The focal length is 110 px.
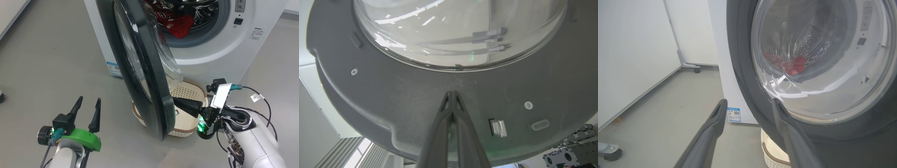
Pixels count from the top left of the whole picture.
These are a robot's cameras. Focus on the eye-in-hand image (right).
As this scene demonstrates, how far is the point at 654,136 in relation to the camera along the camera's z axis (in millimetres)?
566

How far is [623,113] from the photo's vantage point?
2.313 feet

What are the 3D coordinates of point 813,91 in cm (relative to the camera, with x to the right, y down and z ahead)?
(26.8, 3.8, 45.4)

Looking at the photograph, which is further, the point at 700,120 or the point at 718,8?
the point at 700,120

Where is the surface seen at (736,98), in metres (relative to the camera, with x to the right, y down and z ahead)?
(-0.043, 0.073, 0.504)

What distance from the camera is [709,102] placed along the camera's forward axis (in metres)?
0.781

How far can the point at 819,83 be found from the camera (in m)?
0.435

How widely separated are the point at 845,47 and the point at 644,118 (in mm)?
1036

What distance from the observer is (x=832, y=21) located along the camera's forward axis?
0.342 m

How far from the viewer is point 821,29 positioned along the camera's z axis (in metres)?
0.375

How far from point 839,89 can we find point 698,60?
1.109 metres

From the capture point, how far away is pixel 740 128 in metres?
0.599

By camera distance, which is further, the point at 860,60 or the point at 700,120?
the point at 700,120

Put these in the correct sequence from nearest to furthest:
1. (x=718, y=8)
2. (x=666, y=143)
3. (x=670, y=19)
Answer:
(x=718, y=8)
(x=666, y=143)
(x=670, y=19)

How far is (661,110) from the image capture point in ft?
2.361

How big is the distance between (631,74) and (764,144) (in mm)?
864

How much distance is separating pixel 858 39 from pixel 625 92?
1.128 meters
